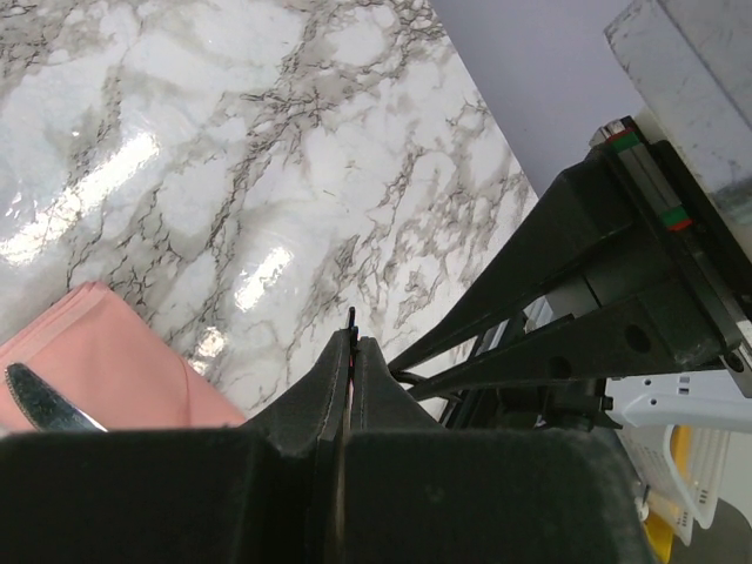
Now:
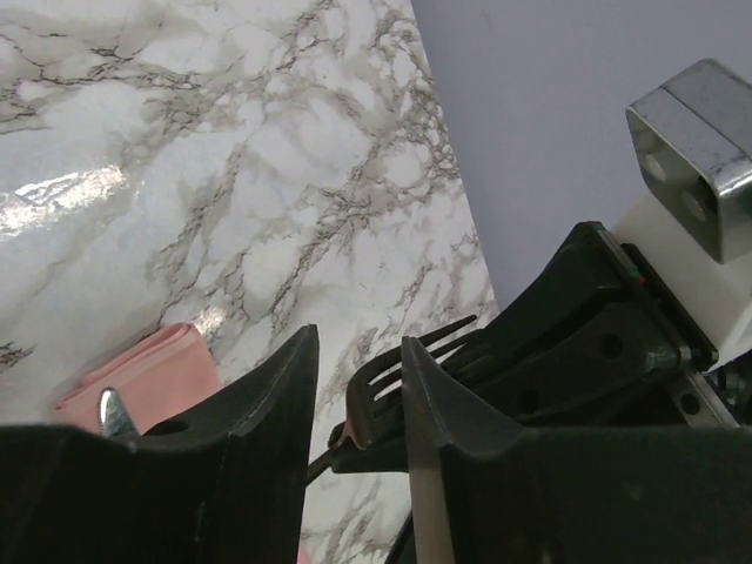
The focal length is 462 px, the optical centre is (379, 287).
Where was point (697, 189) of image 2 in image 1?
moved
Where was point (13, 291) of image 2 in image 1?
out of view
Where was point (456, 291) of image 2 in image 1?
[463, 173]
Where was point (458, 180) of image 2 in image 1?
[444, 38]
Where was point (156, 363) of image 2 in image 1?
[65, 328]
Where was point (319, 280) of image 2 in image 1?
[265, 199]
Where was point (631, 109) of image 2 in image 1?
moved
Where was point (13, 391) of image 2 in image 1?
out of view
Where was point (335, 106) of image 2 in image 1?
out of view
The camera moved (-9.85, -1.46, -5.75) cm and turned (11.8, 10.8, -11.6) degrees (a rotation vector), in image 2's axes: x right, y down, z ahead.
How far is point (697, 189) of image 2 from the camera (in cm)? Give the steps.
In image 1: it moved, so can't triangulate
Estimated depth ≈ 11.7 cm
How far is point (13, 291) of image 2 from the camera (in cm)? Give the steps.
In image 1: out of view, so can't triangulate
Estimated depth ≈ 23.3 cm
